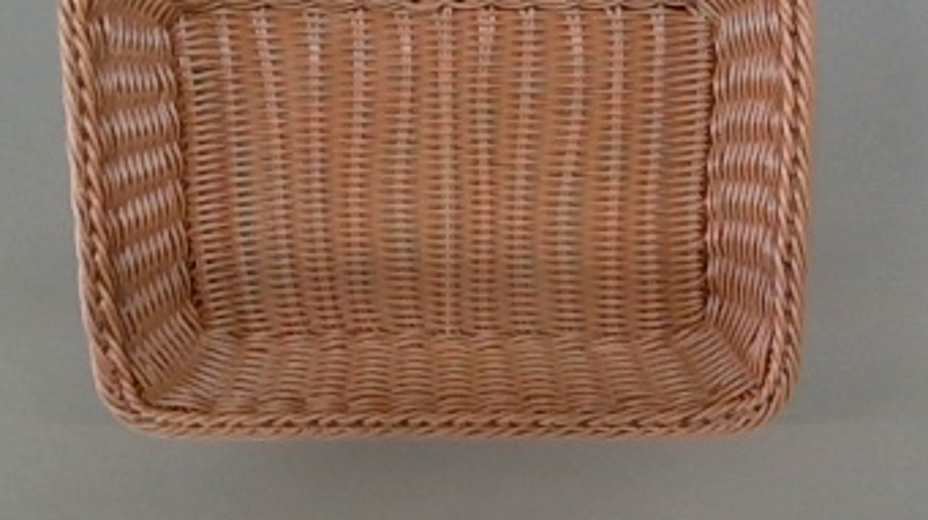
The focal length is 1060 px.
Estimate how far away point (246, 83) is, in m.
0.53
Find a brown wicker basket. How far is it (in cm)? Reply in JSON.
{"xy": [420, 175], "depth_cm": 54.4}
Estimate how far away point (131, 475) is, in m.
0.57
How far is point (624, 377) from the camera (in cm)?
53.3
